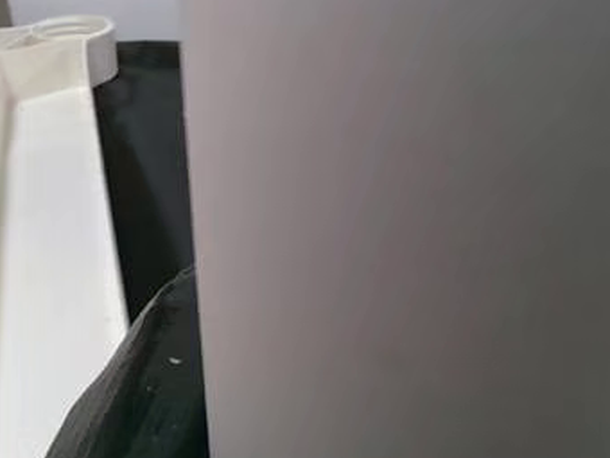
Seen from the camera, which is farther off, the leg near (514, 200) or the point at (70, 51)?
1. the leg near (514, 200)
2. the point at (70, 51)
2. the point at (70, 51)

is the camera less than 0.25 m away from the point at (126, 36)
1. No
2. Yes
1. No

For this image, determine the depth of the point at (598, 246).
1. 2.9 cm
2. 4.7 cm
2. 4.7 cm

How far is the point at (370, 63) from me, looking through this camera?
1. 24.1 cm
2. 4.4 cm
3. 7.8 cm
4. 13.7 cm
2. 4.4 cm

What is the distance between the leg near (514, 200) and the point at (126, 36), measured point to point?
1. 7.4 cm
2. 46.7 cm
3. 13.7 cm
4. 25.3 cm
2. 46.7 cm

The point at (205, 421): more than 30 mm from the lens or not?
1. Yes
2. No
1. Yes

